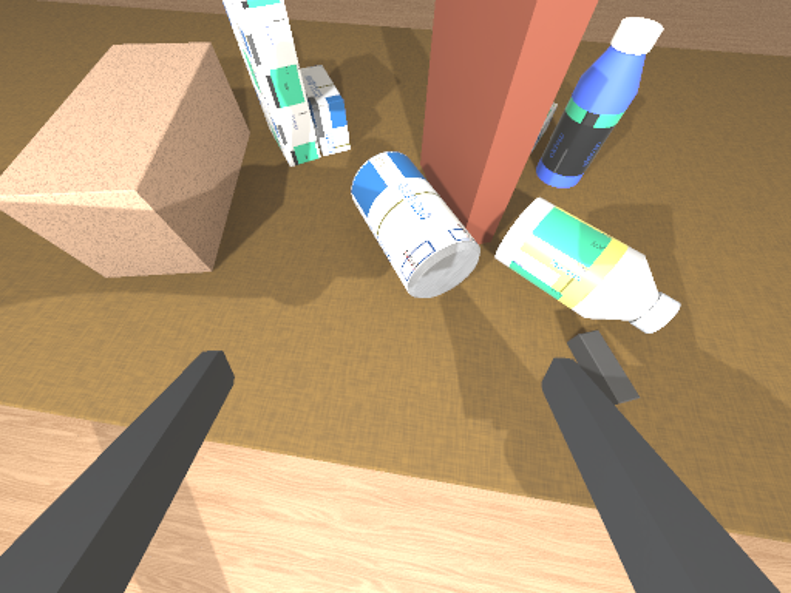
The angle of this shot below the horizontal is 61 degrees.
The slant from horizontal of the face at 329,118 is 90 degrees.
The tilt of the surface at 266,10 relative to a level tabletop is 90 degrees.
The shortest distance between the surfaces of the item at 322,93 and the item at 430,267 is 0.105 m.
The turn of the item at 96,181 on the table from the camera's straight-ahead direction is 5 degrees.
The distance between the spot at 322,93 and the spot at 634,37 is 0.277 m.
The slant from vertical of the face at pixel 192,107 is 0 degrees.
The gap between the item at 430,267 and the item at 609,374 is 0.093 m.
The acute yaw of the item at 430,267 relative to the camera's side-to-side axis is 64 degrees.
